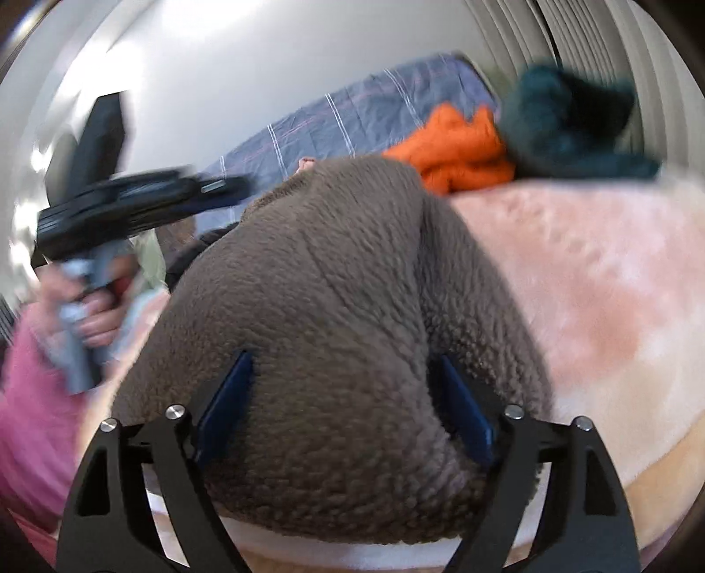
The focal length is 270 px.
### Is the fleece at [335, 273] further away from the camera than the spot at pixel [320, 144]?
no

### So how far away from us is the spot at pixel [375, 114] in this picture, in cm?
About 107.1 centimeters.

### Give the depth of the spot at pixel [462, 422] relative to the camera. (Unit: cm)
Somewhere near 8.1 centimeters.

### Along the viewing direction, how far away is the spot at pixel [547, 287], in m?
0.163 meters from the camera.

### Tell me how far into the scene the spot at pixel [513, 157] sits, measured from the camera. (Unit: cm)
About 30.5 centimeters.

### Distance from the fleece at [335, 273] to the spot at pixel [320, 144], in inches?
Around 48.1 inches.

